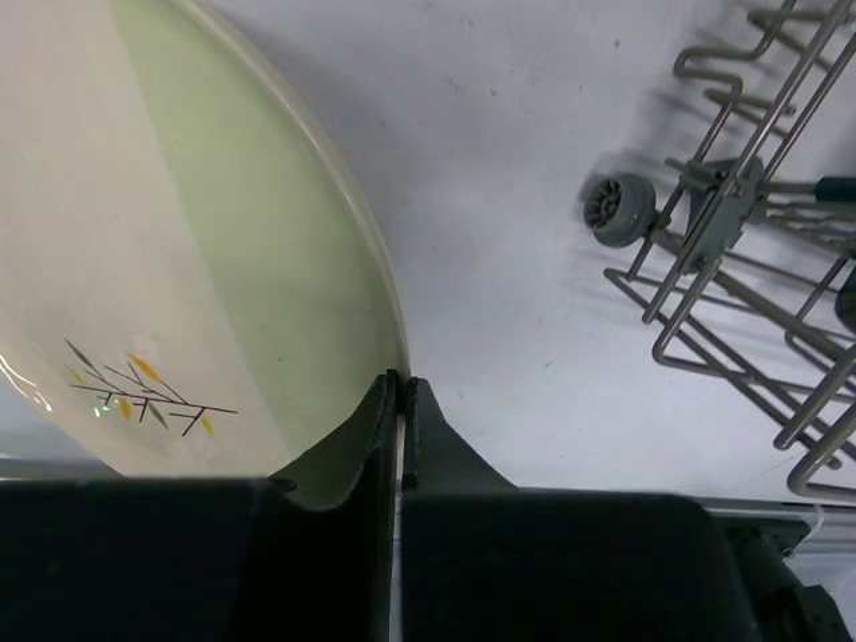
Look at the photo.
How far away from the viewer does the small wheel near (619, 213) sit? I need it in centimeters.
23.6
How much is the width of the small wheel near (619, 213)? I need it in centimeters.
3.4
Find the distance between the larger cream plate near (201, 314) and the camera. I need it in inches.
6.8
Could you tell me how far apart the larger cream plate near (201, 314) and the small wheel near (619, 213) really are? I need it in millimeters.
180
